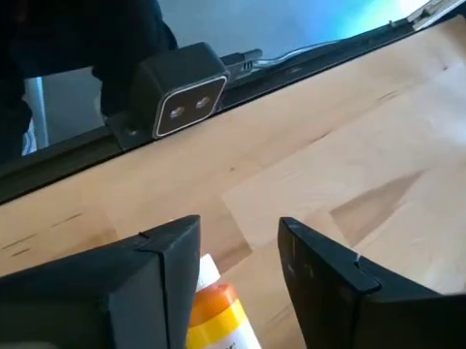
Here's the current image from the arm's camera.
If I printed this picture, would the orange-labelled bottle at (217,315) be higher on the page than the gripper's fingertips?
no
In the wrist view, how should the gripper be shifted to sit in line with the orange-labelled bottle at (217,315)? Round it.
left 1 centimetre and down 6 centimetres
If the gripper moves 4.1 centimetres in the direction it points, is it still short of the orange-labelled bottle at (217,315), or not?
no
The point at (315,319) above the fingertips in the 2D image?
no
